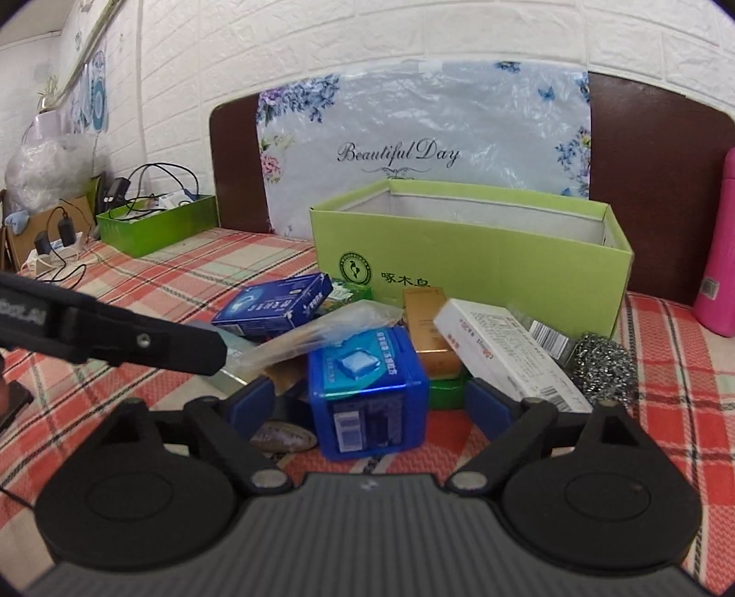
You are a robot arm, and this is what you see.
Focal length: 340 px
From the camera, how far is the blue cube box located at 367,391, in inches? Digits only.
6.0
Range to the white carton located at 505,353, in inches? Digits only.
6.7
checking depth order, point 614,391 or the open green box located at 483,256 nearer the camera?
point 614,391
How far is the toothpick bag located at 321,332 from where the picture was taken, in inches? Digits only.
7.0
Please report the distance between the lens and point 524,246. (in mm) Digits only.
222
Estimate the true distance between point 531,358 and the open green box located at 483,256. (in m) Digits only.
0.091
